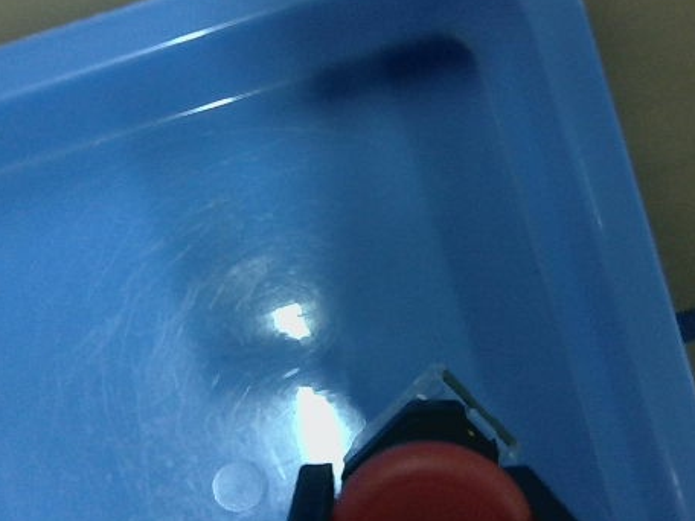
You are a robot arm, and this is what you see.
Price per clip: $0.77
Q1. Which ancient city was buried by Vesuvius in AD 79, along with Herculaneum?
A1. Pompeii was buried by the eruption of Vesuvius in AD 79.

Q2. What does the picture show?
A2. A scratched blue plastic tray seen from above, with a rounded red object, black gripper parts and a clear, angular item at the bottom edge.

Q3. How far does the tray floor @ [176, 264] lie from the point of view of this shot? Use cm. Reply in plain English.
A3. The depth is 21.4 cm.

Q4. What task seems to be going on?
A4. The gripper seems to be picking up or placing a clear item in a blue tray.

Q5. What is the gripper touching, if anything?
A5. Apparently a clear, angular item

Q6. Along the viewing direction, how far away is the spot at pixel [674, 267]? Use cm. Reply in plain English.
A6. About 21.2 cm from the camera.

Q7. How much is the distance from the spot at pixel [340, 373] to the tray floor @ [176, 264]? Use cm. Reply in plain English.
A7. That's roughly 5.9 cm.

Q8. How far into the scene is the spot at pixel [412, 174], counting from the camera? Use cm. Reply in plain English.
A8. It's roughly 20.9 cm from the lens.

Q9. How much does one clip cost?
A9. One clip costs $0.77.

